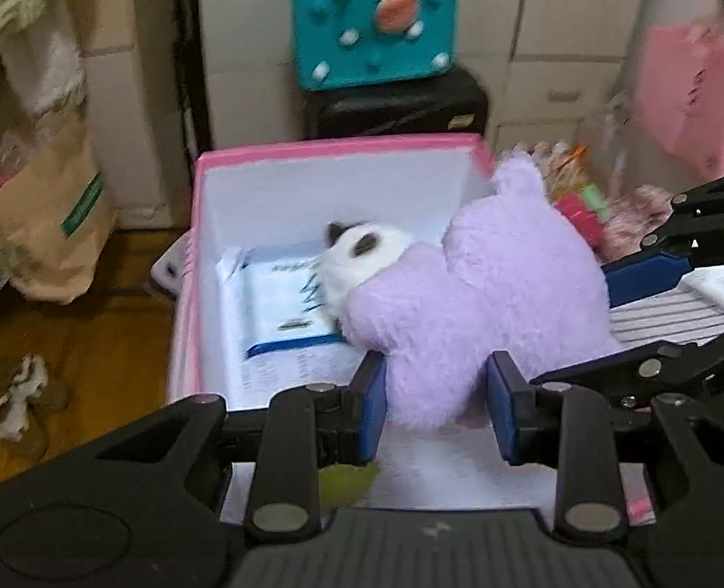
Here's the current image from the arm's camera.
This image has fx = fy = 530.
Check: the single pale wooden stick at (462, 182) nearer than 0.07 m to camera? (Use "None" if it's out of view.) None
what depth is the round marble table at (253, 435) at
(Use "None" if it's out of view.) None
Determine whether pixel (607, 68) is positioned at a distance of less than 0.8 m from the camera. no
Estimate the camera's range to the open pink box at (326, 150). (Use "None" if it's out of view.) ~0.367 m
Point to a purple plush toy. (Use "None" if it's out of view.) (477, 291)
